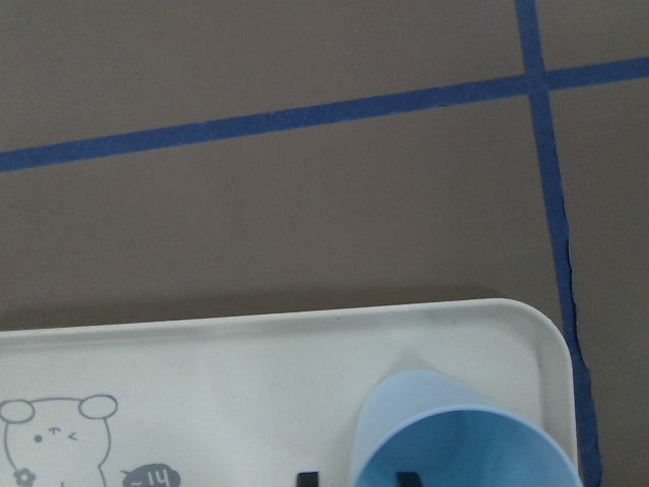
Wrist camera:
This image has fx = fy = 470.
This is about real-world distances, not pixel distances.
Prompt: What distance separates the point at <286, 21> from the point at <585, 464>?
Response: roughly 26.4 centimeters

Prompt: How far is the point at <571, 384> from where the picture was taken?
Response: Roughly 22.1 centimeters.

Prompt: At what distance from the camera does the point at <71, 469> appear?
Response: Approximately 23.3 centimeters.

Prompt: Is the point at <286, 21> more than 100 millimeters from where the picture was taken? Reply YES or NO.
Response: YES

